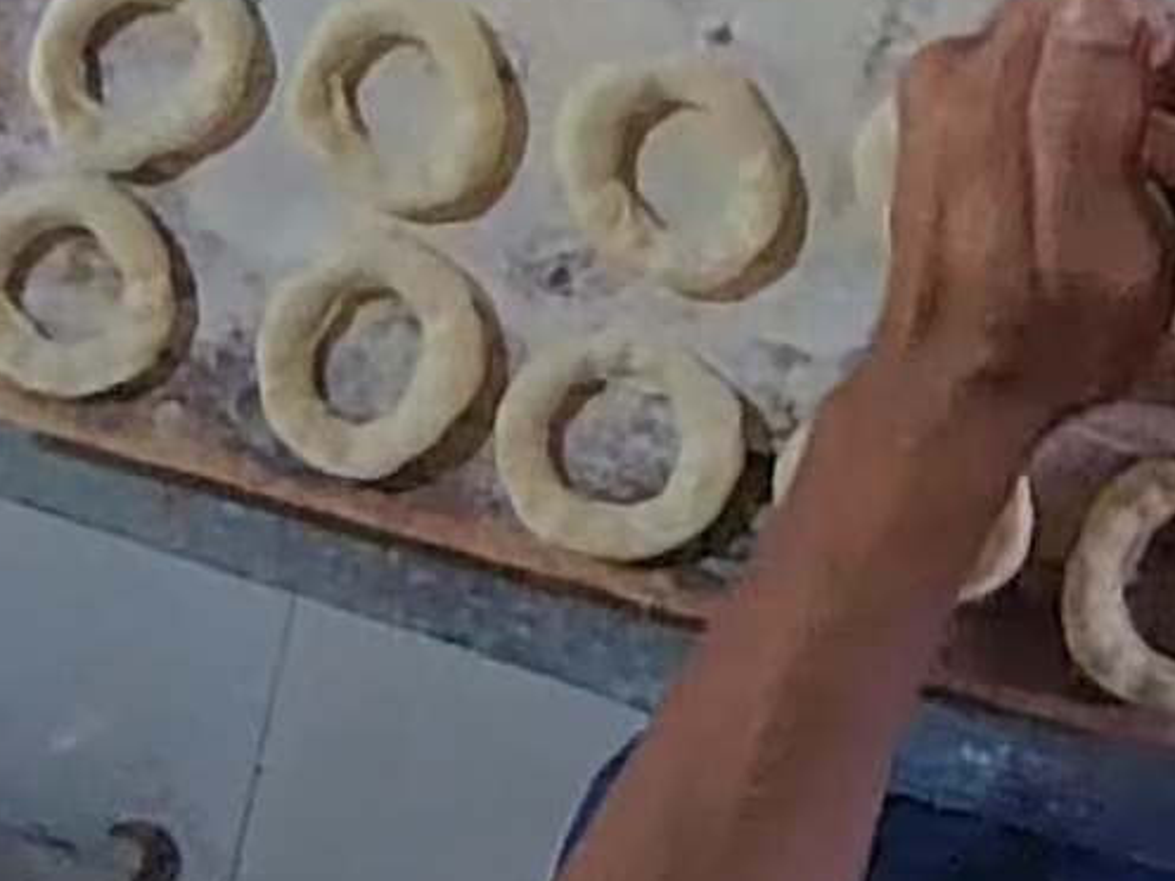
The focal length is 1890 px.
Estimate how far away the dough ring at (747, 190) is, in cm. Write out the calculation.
Edge pixels: (560, 176), (803, 178)
Actual size ≈ 6.6 cm
Apparent size = √((803 - 560)² + (178 - 176)²) = 243 px
Distance from the camera = focal length · actual size / apparent size = 1890 · 6.6 / 243 = 51.3 cm
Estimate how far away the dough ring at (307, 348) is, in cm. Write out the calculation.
Edge pixels: (375, 224), (375, 484)
Actual size ≈ 7.2 cm
Apparent size = 484 - 224 = 260 px
Distance from the camera = focal length · actual size / apparent size = 1890 · 7.2 / 260 = 52.3 cm
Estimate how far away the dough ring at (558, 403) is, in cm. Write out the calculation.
Edge pixels: (493, 449), (748, 449)
Actual size ≈ 7.0 cm
Apparent size = 748 - 493 = 255 px
Distance from the camera = focal length · actual size / apparent size = 1890 · 7.0 / 255 = 51.9 cm
